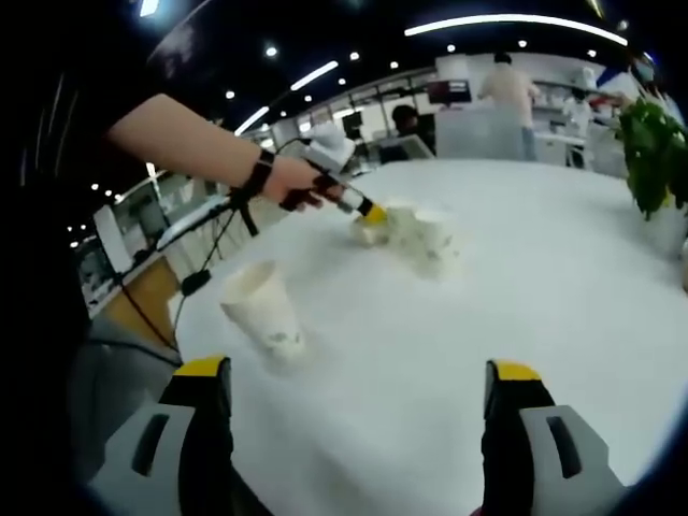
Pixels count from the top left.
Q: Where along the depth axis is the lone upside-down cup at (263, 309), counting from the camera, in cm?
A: Approximately 19.0cm.
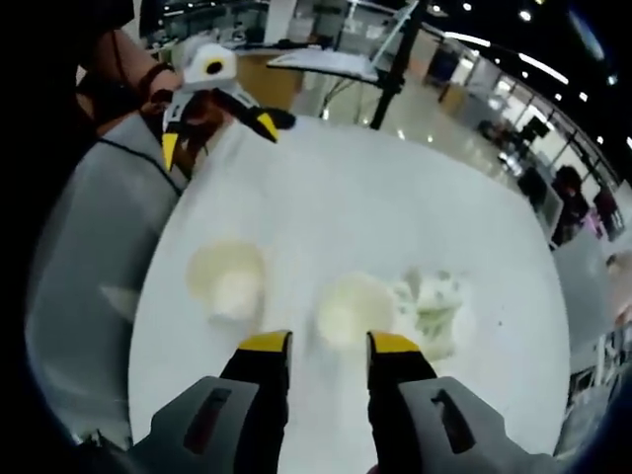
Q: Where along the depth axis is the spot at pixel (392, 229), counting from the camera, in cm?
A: Approximately 33.4cm.
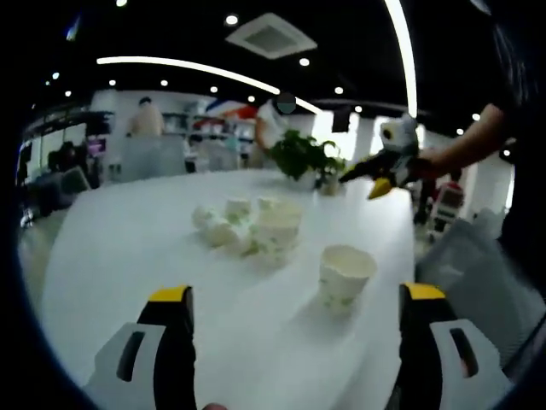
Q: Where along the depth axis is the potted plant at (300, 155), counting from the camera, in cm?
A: Approximately 81.3cm.
